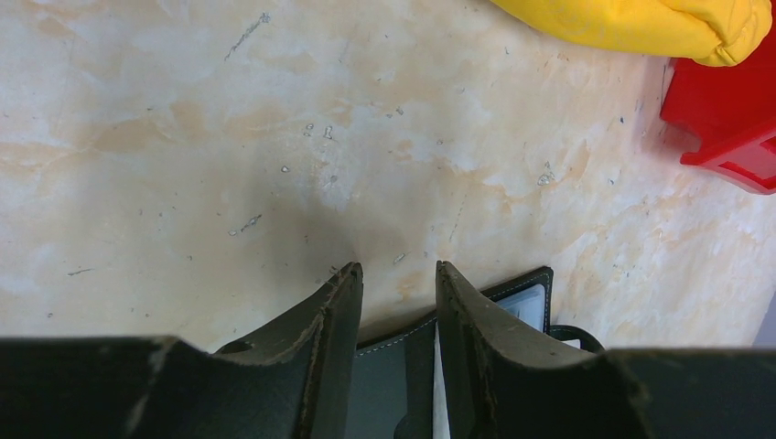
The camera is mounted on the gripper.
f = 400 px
Query: How far must the jaws travel forward to reach the level of the red bin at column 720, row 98 (cm)?
Result: roughly 9.7 centimeters
Query: For alignment with the red bin, what lateral step should the arm take (cm)?
Result: right 16.8 centimeters
